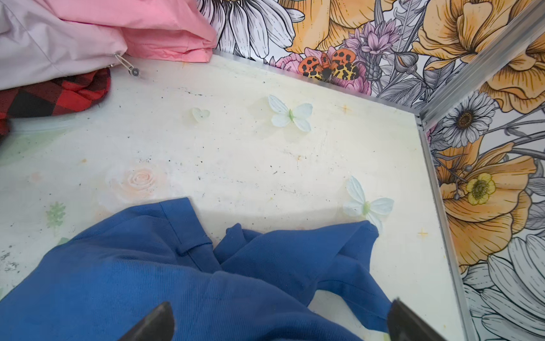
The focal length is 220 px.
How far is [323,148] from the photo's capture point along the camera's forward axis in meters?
0.460

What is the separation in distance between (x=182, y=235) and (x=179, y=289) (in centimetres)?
14.5

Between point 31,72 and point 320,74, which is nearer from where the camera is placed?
point 31,72

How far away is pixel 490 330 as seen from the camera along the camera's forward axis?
360 millimetres

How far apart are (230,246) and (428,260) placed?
37.0 centimetres

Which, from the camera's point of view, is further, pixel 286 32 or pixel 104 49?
pixel 286 32

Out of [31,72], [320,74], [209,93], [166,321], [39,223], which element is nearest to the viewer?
[166,321]

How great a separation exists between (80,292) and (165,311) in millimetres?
154

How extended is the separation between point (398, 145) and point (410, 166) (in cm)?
5.4

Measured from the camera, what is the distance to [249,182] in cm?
39.0

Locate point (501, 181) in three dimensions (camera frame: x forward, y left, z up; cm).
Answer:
(40.7, -45.3, -2.0)

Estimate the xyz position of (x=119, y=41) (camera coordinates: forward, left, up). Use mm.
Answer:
(379, 248, 196)

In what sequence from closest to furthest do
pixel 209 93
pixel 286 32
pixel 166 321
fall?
1. pixel 166 321
2. pixel 209 93
3. pixel 286 32

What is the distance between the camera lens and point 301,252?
280 millimetres

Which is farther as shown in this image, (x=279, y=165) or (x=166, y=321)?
(x=279, y=165)

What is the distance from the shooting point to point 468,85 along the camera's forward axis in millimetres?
511

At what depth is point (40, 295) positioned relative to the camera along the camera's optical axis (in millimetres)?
180

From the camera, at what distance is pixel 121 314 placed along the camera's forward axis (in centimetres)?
16.9

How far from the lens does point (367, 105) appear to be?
21.86 inches

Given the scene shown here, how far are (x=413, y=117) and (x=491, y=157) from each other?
0.624 feet

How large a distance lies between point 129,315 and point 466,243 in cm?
60.3

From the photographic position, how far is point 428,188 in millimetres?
467

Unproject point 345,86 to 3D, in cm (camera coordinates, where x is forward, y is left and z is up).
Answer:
(59.8, -20.1, 21.0)
